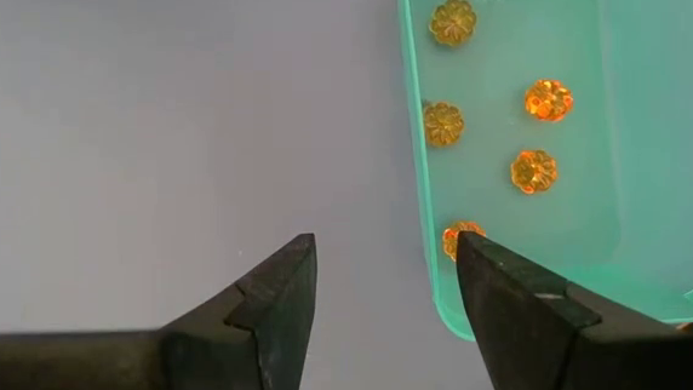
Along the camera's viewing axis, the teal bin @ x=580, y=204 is 21 centimeters out.
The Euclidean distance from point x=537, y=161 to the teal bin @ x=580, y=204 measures 3 centimeters.
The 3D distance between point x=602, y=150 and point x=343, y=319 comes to 17 centimeters.
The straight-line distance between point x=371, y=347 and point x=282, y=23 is 19 centimeters.
